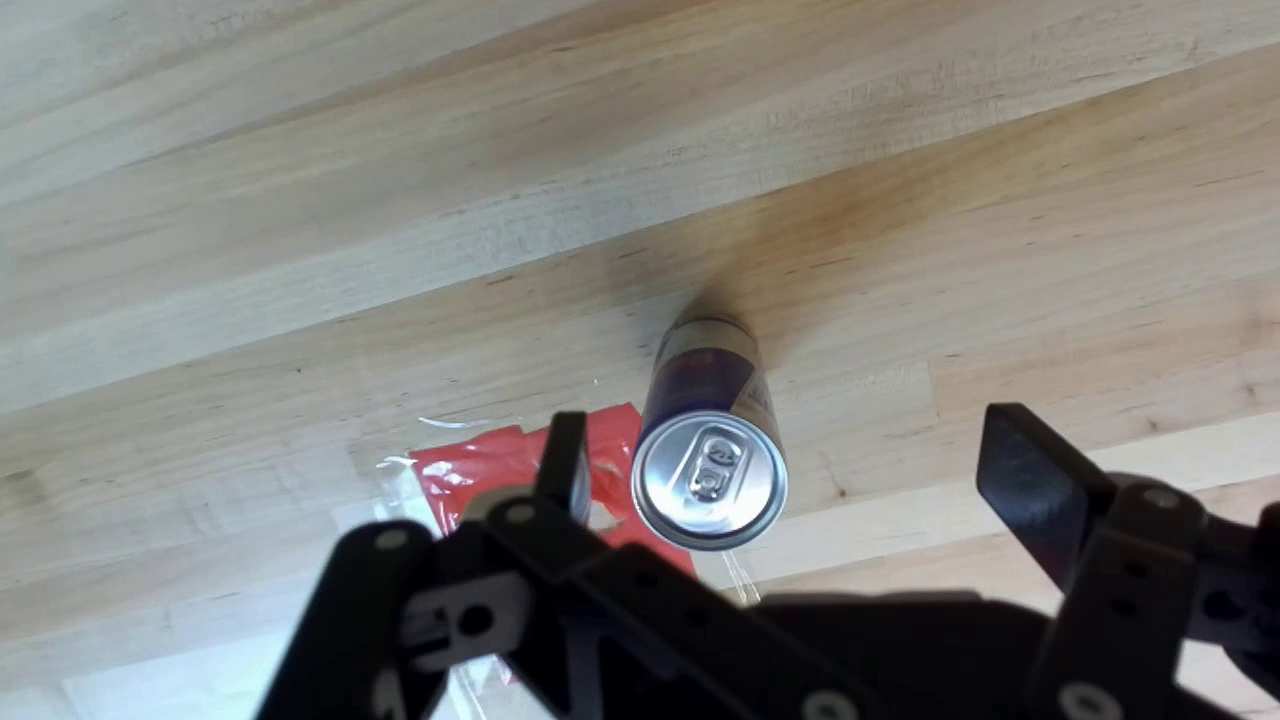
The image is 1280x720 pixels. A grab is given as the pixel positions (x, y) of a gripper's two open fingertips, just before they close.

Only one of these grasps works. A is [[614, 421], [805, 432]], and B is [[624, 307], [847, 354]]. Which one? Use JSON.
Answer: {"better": "A", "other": "misses"}

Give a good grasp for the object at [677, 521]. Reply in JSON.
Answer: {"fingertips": [[608, 444], [809, 445]]}

